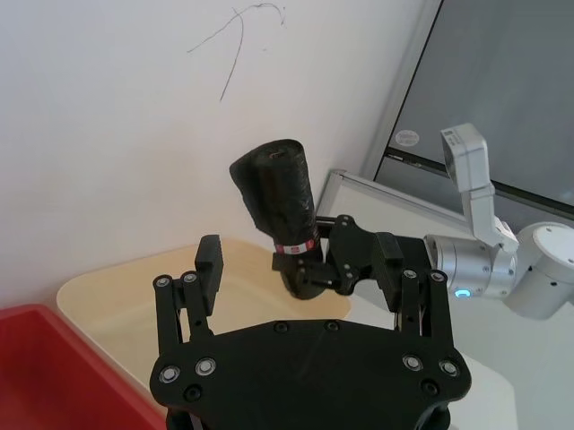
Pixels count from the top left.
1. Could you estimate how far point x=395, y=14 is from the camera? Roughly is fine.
83cm
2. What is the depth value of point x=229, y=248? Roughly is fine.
65cm
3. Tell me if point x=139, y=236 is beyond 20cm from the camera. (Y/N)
Y
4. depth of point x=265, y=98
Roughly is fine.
55cm
